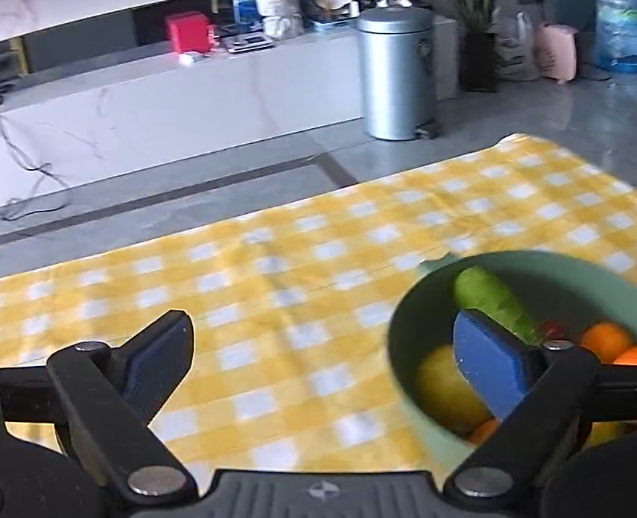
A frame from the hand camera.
- deeper of pixel 503,79 and pixel 8,72: Pixel 503,79
- pixel 471,332 camera range: 13 centimetres
- farther item, pixel 550,276 vs pixel 232,53: Pixel 232,53
- pixel 7,233 depth: 148 centimetres
- pixel 609,287 distance to camera: 37 centimetres
- distance from pixel 471,332 to pixel 609,287: 30 centimetres
